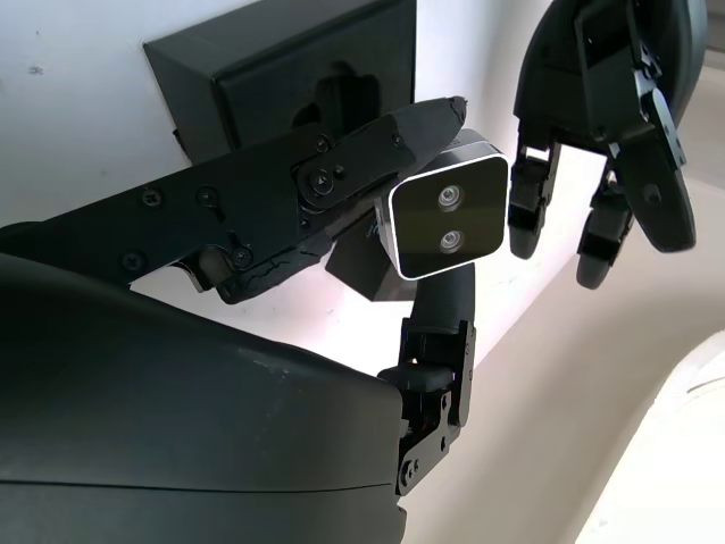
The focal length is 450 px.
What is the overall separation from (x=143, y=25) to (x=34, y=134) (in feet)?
0.148

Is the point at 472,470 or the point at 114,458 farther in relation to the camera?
the point at 472,470

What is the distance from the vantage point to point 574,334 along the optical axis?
2.220ft

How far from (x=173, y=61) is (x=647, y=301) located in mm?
751

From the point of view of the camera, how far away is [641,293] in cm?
68.7

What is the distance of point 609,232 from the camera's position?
0.833 feet

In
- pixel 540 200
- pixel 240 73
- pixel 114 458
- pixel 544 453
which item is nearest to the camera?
pixel 114 458

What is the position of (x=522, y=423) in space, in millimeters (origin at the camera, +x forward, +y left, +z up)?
(634, -229, -217)

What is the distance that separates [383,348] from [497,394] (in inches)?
14.41

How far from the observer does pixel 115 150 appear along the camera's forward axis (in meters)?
0.143

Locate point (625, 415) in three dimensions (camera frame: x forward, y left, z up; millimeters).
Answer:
(616, -371, -202)

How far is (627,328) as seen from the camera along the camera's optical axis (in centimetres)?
66.8

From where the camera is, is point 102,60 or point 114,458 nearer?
point 114,458

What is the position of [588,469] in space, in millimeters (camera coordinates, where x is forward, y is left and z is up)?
(593, -306, -268)

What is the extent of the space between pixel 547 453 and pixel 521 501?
7.4cm

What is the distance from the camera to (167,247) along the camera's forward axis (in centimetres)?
7.4

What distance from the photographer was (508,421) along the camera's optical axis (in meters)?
0.637

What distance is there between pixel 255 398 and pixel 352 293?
21.4cm

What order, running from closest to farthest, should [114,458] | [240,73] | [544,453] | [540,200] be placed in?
[114,458] < [240,73] < [540,200] < [544,453]

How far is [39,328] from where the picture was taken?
4.9 centimetres

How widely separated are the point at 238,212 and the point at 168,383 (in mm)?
33

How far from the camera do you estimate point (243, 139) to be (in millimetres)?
136

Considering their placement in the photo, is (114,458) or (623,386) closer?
(114,458)
